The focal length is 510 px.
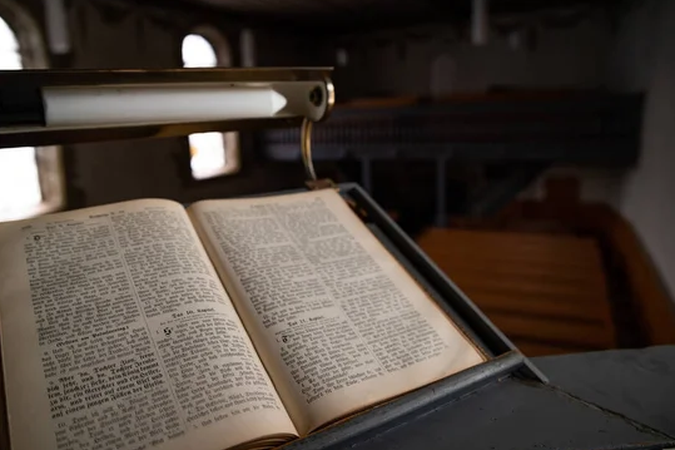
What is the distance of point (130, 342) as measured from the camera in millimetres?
782

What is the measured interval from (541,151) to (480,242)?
6.22 ft

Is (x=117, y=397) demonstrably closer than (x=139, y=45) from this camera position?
Yes

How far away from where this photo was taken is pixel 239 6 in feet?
22.6

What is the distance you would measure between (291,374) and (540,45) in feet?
28.6

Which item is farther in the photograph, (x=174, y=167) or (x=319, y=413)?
(x=174, y=167)

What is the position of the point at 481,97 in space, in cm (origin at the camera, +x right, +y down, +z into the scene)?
(181, -160, 639)

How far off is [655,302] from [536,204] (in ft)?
14.7

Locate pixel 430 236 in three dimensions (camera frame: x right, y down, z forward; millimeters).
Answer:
(931, 113, 5109)

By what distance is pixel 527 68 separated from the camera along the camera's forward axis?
8.36 metres

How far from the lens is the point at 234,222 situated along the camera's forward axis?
111cm

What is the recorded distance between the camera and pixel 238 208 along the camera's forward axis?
1.16 m

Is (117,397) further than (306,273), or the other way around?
(306,273)

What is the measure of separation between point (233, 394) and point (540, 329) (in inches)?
104

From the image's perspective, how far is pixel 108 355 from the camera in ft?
2.48

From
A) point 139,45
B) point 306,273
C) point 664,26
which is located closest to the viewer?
point 306,273

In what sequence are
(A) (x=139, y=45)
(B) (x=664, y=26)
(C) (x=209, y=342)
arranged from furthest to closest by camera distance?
1. (A) (x=139, y=45)
2. (B) (x=664, y=26)
3. (C) (x=209, y=342)

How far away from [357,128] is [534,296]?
4.12m

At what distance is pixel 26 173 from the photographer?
194 inches

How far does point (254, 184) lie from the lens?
8145mm

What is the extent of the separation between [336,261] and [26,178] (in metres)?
4.92

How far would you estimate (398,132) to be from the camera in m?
6.79

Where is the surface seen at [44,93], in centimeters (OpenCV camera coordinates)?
(-54, -24, 92)
